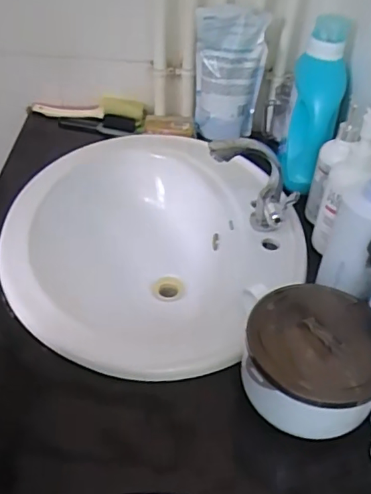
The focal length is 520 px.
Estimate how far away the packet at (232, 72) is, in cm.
97.4
